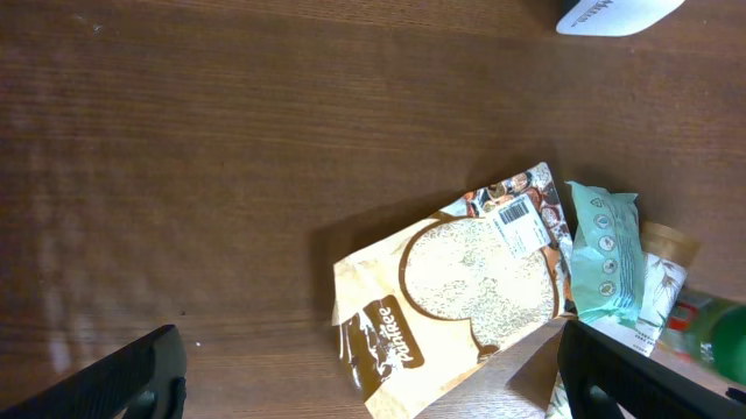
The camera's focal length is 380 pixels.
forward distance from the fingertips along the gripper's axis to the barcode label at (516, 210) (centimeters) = 22.8
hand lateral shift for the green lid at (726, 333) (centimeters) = right: 28.1
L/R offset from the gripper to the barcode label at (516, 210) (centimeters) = right: 12.5
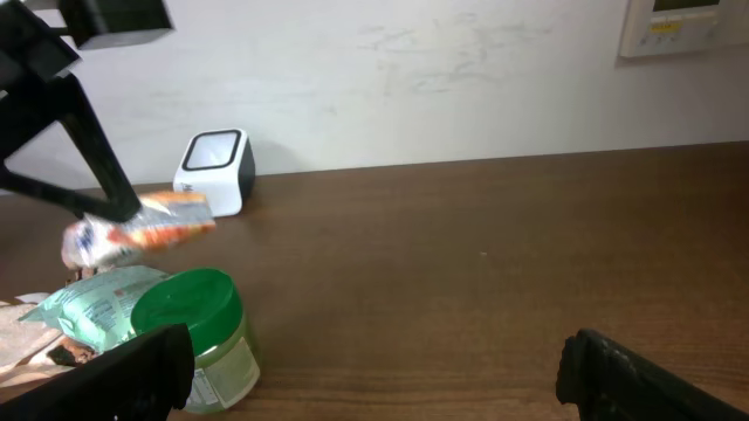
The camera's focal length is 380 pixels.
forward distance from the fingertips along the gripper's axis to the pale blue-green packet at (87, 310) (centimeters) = 15.6
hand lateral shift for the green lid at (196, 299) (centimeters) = left: 11.8
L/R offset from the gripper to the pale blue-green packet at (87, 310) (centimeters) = left: 21.9
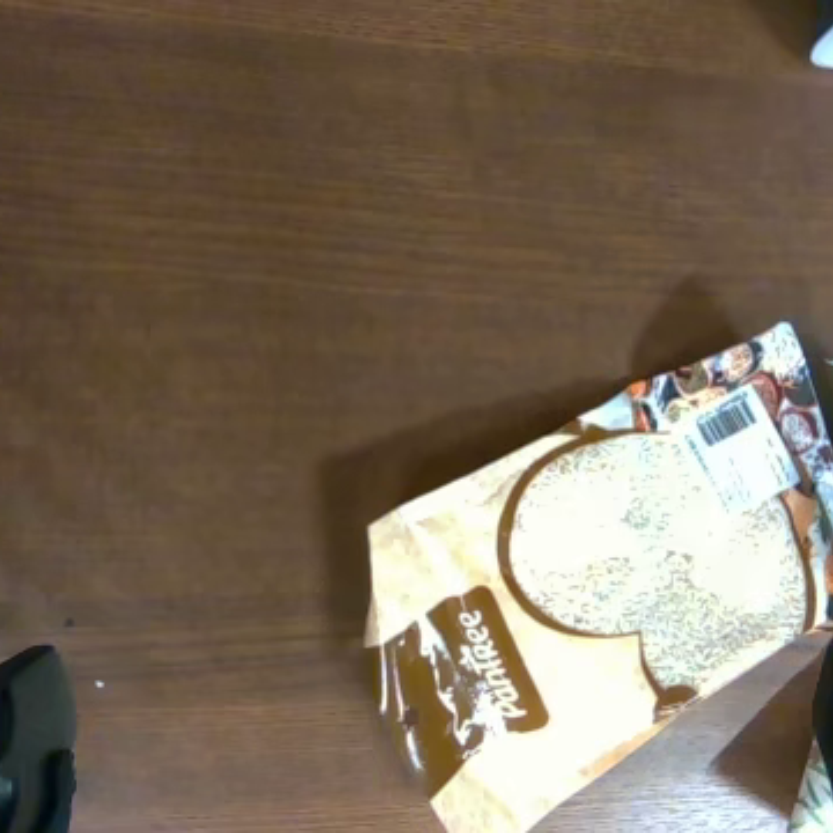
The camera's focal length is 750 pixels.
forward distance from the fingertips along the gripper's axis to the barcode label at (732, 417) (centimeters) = 22.8
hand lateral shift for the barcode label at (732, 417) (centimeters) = right: 12.5
